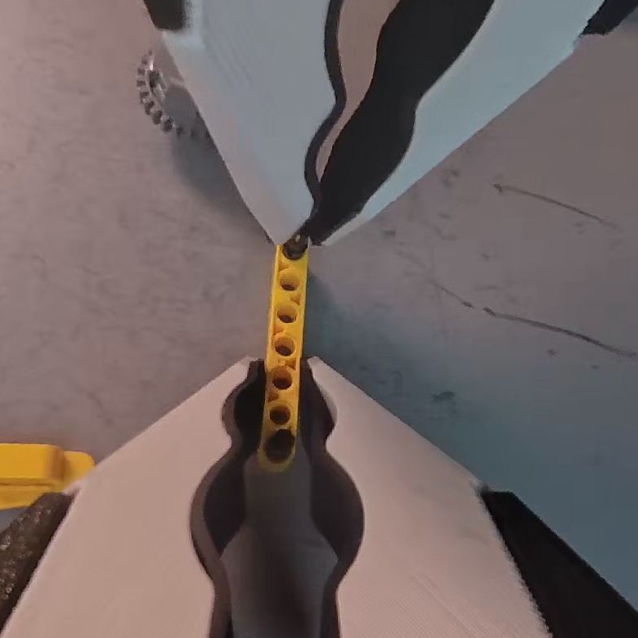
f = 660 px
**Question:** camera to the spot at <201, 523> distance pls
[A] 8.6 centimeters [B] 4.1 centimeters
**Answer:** [A] 8.6 centimeters

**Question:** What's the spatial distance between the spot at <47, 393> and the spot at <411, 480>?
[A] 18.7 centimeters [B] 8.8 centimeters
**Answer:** [B] 8.8 centimeters

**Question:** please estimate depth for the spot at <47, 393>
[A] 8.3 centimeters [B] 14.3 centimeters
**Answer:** [B] 14.3 centimeters

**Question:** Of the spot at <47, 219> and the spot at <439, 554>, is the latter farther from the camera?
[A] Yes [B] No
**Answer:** [B] No

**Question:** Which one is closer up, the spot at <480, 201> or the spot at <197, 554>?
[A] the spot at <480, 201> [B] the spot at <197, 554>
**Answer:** [B] the spot at <197, 554>

